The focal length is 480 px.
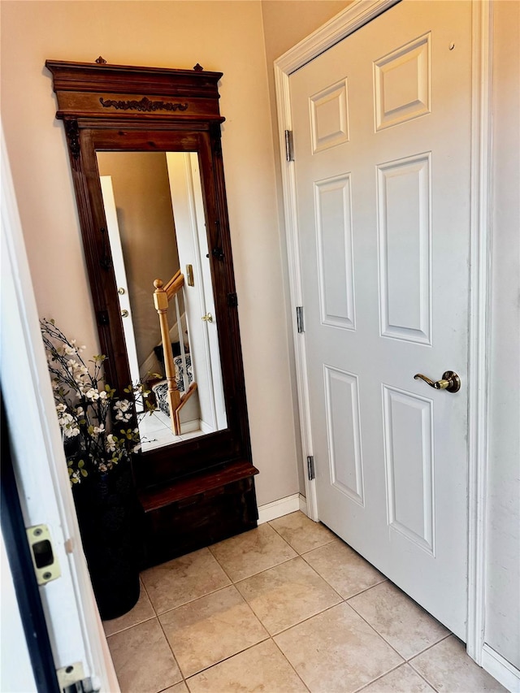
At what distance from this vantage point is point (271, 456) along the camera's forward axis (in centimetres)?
239

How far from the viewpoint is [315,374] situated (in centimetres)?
216

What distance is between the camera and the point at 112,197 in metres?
1.87

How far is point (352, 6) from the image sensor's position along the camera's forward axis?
5.00ft

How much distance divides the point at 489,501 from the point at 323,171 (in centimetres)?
130

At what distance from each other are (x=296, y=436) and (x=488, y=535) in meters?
1.13

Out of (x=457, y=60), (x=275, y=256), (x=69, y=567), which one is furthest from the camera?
(x=275, y=256)

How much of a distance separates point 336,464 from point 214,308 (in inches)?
34.8

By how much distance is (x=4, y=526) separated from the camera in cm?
54

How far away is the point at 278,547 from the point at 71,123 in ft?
6.44

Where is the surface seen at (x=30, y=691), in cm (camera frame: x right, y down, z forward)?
(-28, 42, 59)

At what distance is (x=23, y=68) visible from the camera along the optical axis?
5.45 ft

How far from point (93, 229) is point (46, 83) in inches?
20.5

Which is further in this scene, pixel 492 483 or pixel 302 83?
pixel 302 83

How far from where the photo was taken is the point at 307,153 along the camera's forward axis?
6.39ft

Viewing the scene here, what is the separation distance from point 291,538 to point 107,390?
44.8 inches

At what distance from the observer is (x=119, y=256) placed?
192 centimetres

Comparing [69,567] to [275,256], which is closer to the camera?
[69,567]

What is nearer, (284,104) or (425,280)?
(425,280)

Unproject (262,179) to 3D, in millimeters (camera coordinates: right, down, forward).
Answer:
(9, -751, 2145)

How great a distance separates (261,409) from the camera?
7.64ft

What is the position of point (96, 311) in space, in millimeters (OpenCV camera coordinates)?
(-647, -138, 1890)

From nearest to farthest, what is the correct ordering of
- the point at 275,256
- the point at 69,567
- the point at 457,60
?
1. the point at 69,567
2. the point at 457,60
3. the point at 275,256
